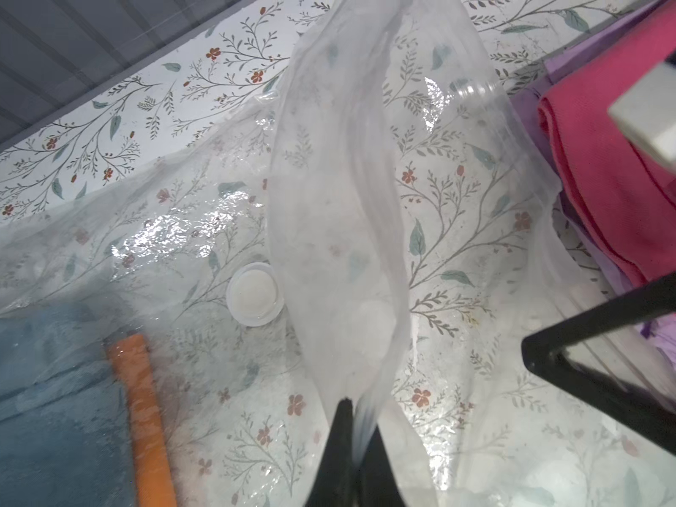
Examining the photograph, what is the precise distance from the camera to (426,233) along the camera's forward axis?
0.824ft

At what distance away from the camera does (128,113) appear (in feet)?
1.205

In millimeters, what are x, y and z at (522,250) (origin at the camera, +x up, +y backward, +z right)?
(2, -230, 155)

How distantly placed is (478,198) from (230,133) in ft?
0.885

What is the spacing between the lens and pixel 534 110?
228 mm

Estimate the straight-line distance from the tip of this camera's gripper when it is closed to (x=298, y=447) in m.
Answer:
0.175

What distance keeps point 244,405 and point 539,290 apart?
26.4cm

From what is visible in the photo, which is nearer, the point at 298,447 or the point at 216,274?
the point at 298,447

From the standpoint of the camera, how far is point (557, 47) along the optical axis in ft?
0.865

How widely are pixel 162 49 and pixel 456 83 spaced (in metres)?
0.392

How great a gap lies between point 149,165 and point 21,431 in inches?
9.82

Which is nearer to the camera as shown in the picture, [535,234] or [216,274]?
[535,234]

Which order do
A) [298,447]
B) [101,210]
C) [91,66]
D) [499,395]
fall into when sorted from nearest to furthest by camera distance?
[499,395]
[298,447]
[101,210]
[91,66]

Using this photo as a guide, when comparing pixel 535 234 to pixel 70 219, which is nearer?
pixel 535 234

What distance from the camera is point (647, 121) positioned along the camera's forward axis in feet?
0.313

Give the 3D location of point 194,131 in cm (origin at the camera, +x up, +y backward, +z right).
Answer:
(13.2, -33.7, -16.5)

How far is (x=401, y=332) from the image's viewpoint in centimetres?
22.8

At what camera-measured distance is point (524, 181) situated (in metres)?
0.242

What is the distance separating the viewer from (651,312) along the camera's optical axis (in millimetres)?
79

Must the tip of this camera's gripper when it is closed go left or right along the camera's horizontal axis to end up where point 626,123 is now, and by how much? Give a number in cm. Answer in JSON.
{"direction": "right", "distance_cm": 10.4}

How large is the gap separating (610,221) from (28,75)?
0.650 metres

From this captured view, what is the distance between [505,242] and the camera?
23.4 cm

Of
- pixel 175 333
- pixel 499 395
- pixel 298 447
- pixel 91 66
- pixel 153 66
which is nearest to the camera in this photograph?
pixel 499 395

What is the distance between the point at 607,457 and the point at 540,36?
1.125 ft

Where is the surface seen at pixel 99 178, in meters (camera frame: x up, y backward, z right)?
(0.083, -0.353, -0.284)

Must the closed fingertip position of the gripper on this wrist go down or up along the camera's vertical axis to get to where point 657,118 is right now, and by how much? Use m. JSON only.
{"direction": "up", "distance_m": 0.094}

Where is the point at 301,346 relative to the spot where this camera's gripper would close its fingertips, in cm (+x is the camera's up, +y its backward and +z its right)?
(-2.6, -15.6, -3.6)
